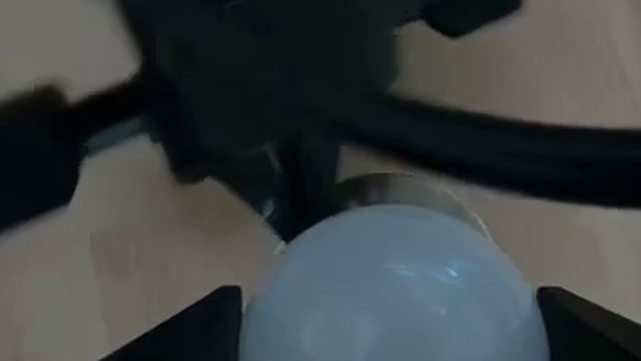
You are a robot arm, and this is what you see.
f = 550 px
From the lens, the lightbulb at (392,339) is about 9.2 cm away.
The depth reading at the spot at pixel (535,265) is 22.9 cm.
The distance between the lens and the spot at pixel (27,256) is 25.5 cm.
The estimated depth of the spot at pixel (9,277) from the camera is 25.5 cm.
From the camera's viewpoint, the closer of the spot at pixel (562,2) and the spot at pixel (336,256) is the spot at pixel (336,256).
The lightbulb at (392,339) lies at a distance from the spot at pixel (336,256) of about 1.8 cm.
